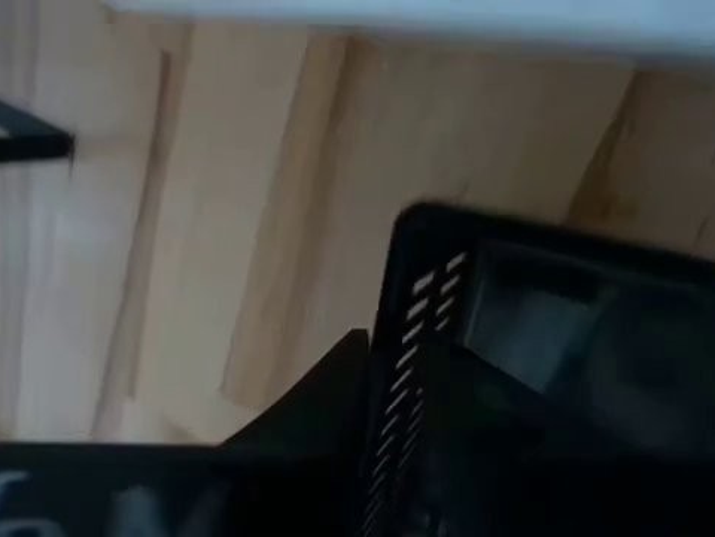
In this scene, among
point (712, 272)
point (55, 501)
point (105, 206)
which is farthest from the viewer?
point (105, 206)

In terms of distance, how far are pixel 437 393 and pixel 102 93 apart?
0.179 m

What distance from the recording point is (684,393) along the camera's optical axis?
0.427 ft

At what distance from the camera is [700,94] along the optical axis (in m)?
0.126

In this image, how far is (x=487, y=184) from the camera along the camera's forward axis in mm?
149

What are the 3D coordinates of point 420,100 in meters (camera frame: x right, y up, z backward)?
(0.019, 0.052, -0.149)

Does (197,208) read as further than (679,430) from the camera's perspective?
Yes

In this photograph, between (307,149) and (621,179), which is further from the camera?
(307,149)

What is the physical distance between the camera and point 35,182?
22.7 centimetres

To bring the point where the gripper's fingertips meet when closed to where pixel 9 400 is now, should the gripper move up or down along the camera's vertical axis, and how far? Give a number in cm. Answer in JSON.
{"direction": "down", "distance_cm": 5.8}

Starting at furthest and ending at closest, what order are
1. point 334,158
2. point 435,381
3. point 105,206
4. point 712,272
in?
point 105,206, point 334,158, point 712,272, point 435,381

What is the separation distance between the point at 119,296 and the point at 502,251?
167 millimetres

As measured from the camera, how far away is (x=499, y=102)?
14.2 cm

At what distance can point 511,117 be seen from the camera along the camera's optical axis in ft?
0.466

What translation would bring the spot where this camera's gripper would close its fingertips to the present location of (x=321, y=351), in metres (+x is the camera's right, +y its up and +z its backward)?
(-0.024, -0.012, -0.077)

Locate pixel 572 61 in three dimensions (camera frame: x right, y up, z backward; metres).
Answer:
(0.060, 0.057, -0.133)

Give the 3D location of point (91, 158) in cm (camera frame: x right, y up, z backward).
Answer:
(-11.1, 4.6, -19.9)

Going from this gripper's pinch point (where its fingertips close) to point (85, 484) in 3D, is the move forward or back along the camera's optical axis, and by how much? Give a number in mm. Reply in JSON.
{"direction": "back", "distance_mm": 76}

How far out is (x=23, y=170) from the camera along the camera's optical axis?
0.227 metres

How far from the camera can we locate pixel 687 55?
124 millimetres

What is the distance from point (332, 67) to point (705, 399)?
145mm

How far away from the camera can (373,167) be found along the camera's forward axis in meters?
0.159

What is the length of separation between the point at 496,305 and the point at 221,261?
10.6 centimetres

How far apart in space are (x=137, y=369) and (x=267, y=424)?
0.184 meters

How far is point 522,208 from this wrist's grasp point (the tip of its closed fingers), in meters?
0.068

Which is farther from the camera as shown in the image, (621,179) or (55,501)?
(621,179)

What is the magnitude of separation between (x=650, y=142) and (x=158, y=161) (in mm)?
167
